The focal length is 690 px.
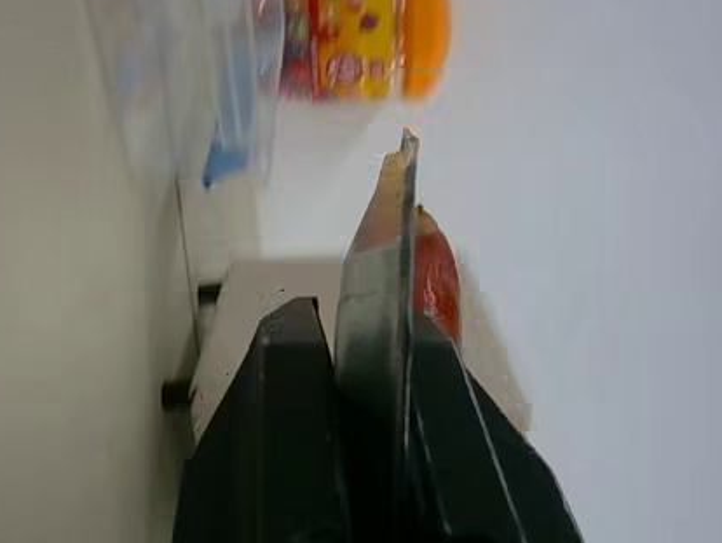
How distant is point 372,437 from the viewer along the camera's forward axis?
0.067 meters

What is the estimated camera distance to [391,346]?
6.7cm

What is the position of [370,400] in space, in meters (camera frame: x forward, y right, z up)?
(0.068, 0.001, -0.013)

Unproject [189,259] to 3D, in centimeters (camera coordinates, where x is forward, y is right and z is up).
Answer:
(39.6, -10.2, 0.7)

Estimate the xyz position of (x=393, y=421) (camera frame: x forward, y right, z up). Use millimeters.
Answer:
(65, 3, -14)

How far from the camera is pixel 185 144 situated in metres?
0.349

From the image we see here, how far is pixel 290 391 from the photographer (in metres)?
0.068

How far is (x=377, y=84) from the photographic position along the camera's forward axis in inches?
18.92

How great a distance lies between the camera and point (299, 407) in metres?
0.066

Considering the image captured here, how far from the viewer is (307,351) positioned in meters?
0.073

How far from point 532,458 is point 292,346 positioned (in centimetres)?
2.7

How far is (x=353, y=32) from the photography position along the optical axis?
0.468 m

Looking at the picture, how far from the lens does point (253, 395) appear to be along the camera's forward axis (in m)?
0.068
